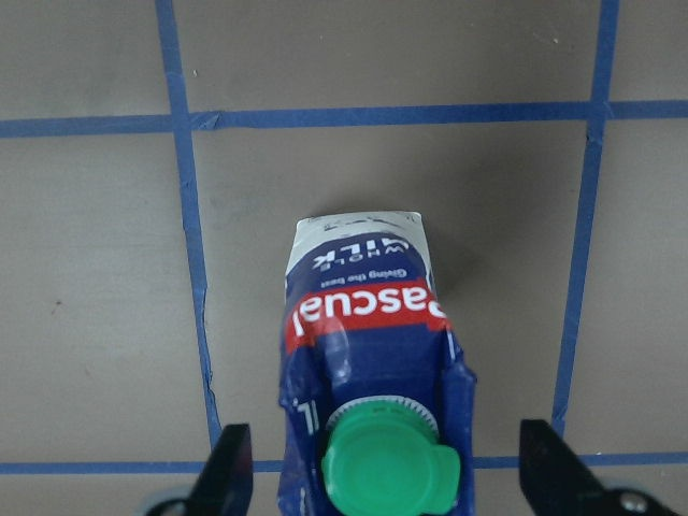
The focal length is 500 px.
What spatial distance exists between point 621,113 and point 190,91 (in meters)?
0.244

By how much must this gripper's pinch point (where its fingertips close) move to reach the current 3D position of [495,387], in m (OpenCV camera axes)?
(0.087, 0.030, 0.176)

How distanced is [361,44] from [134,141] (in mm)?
141

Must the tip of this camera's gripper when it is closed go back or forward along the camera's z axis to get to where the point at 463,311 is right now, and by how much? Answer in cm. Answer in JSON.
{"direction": "forward", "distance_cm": 15.9}

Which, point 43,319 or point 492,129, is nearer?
point 492,129

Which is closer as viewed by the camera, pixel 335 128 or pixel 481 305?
pixel 335 128

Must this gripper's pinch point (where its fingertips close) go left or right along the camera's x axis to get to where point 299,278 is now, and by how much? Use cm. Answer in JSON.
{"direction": "left", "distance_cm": 2.9}

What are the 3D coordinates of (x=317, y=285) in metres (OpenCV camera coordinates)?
(-0.010, 0.010, 0.156)

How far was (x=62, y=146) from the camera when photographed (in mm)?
289

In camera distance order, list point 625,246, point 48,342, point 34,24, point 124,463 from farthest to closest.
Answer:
point 124,463 → point 48,342 → point 625,246 → point 34,24

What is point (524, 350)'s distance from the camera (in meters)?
0.327

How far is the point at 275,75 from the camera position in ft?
0.905

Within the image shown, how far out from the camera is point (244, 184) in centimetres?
29.5

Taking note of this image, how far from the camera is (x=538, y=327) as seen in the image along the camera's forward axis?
0.322 meters

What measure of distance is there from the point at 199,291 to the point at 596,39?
0.897 ft

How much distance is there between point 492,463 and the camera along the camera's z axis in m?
0.355

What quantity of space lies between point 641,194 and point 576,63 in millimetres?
87

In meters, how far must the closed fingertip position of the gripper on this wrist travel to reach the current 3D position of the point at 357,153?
0.176

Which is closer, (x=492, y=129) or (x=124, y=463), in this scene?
(x=492, y=129)

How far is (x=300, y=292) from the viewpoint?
0.524 feet

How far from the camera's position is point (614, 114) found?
0.921 feet

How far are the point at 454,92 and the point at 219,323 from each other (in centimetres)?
20.2

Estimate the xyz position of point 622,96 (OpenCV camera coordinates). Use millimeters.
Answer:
(153, -89, 277)

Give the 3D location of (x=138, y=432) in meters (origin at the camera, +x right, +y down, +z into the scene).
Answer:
(-0.150, 0.126, 0.350)

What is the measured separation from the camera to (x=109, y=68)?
276 mm

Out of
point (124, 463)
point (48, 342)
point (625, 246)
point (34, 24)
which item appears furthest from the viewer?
point (124, 463)

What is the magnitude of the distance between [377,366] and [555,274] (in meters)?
0.214
